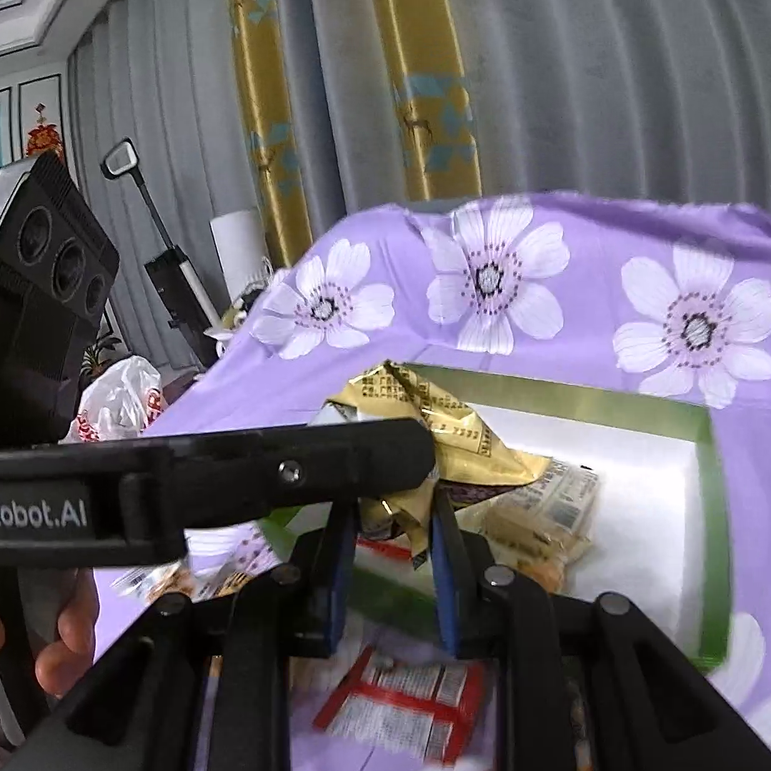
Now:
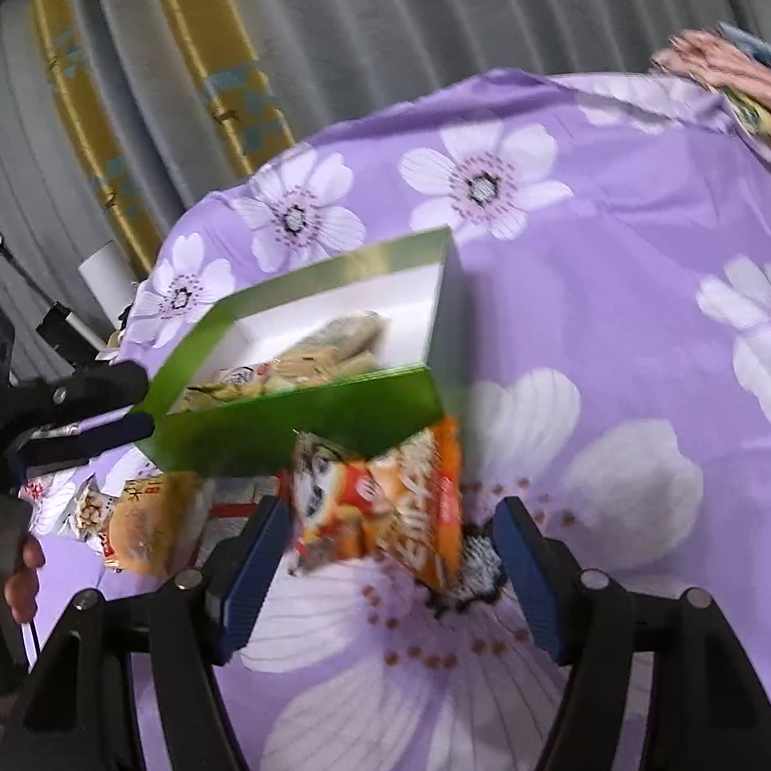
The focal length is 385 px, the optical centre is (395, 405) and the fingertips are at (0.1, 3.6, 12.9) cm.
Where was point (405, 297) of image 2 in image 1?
[631, 458]
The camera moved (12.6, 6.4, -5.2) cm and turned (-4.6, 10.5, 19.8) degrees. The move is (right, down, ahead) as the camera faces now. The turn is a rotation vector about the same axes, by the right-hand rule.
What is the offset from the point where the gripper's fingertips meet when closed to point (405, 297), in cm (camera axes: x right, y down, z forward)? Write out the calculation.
Same point in image 1: (631, 458)
Lens distortion: too large to triangulate
Estimated depth ≈ 35.9 cm
Right of the camera ≈ 0.9 cm
Down from the camera ≈ -10.3 cm
Offset = (right, down, depth) - fingertips = (0.9, -10.3, 35.9) - (0.1, 3.6, 12.9) = (0.8, -13.9, 23.0) cm
Between the fingers? no
